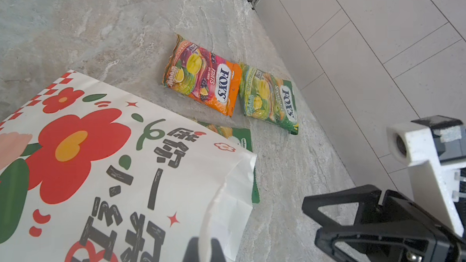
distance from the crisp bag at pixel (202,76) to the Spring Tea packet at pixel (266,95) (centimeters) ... 17.4
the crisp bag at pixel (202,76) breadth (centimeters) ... 16.7
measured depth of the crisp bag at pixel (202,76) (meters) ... 0.564
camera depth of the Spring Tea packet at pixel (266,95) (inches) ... 24.8
